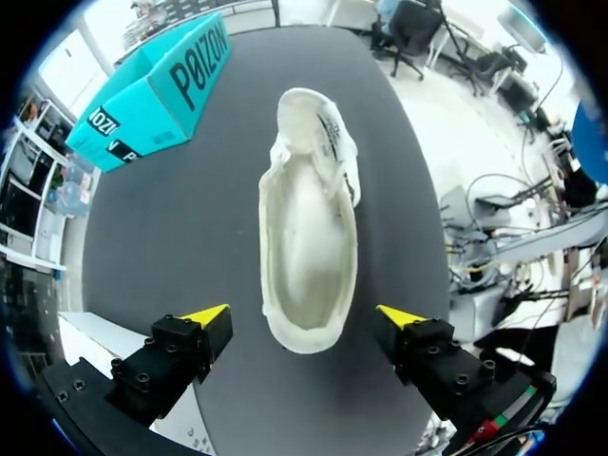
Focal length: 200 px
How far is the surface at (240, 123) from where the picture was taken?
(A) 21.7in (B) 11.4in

B

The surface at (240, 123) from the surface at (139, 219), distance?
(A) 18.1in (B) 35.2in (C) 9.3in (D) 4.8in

C

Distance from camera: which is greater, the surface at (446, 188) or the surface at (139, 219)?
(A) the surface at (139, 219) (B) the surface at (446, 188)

B

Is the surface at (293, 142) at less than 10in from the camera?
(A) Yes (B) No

A

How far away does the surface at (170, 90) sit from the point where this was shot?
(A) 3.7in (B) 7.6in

B

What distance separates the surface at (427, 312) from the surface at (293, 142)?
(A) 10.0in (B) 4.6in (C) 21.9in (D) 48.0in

A

